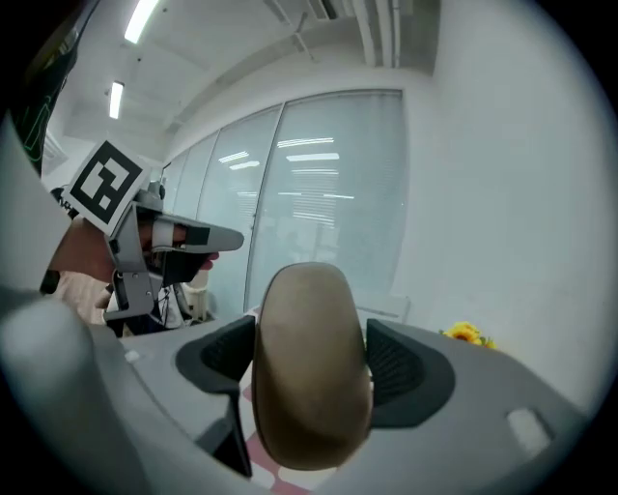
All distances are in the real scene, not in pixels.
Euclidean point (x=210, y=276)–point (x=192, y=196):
1.2 m
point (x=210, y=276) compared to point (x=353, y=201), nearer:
Point (x=353, y=201)
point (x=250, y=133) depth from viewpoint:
1.3 m
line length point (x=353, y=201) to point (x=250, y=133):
1.4 m
